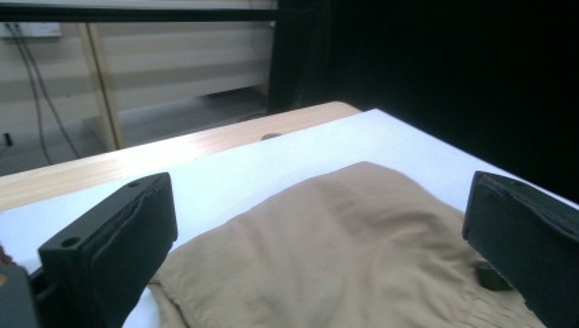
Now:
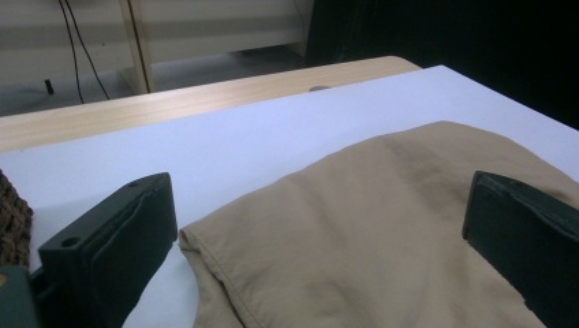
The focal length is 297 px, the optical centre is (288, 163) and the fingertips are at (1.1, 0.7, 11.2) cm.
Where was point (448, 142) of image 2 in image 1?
[363, 180]
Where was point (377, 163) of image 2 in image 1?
[308, 201]
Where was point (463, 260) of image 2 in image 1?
[371, 273]
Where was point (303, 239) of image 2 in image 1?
[244, 267]
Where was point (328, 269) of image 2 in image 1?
[262, 289]
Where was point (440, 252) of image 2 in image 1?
[354, 268]
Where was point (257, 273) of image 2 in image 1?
[206, 296]
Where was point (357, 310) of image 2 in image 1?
[282, 318]
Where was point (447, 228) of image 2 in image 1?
[362, 249]
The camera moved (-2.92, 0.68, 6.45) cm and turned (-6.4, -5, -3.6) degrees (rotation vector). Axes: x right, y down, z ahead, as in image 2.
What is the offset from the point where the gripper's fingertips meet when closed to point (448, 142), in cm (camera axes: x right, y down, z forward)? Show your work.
Same point in image 1: (363, 180)
Lens distortion: small
Without the rotation = (363, 180) rotated by (6.4, 5, 3.6) degrees = (391, 152)
Parallax in x = 391 - 448 = -57 px
Pixels from centre = 391 - 288 = 103 px
Depth = (focal length × move right - pixels from centre × move ahead) / parallax = (297 × (-2.92) - 103 × 6.45) / (-57) = (-867.24 - 664.35) / (-57) = -1531.59 / (-57) = 26.9 cm
Right of the camera ≈ 14.7 cm
Down from the camera ≈ -1.9 cm
From the fingertips = (right, down, depth) - fingertips = (14.7, -1.9, 26.9) - (1.1, 0.7, 11.2) = (13.6, -2.6, 15.7) cm
Between the fingers? no
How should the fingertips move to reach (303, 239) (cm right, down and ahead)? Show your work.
Same point in image 1: (244, 267)
Lens distortion: small
Without the rotation = (244, 267) rotated by (6.4, 5, 3.6) degrees = (266, 228)
Parallax in x = 266 - 303 = -37 px
Pixels from centre = 266 - 288 = -22 px
Depth = (focal length × move right - pixels from centre × move ahead) / parallax = (297 × (-2.92) - (-22) × 6.45) / (-37) = (-867.24 - (-141.9)) / (-37) = -725.34 / (-37) = 19.6 cm
Right of the camera = (x - centre x) × depth / focal length = (303 - 288) × 19.6 / 297 = 1.0 cm
Down from the camera = (y - centre y) × depth / focal length = (239 - 163) × 19.6 / 297 = 5.0 cm
From the fingertips = (right, down, depth) - fingertips = (1.0, 5.0, 19.6) - (1.1, 0.7, 11.2) = (-0.1, 4.3, 8.4) cm
Between the fingers? no
